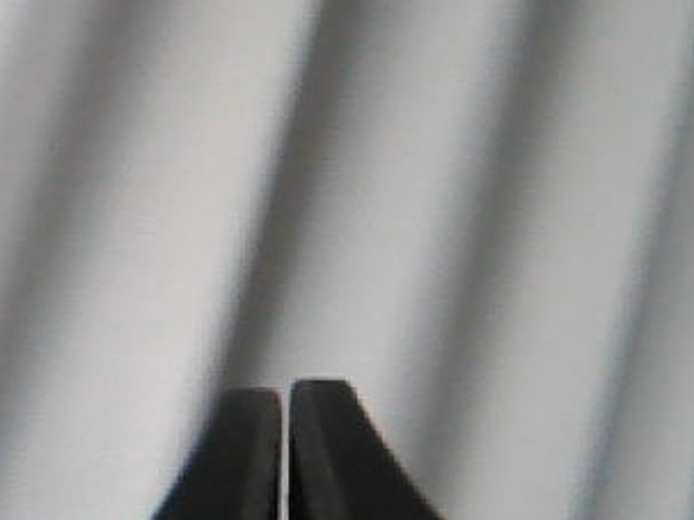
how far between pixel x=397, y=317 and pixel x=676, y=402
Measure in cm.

22.3 cm

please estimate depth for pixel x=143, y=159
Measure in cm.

60.8 cm

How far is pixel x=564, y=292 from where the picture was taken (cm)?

72.9 cm

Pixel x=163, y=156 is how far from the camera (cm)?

61.0 cm

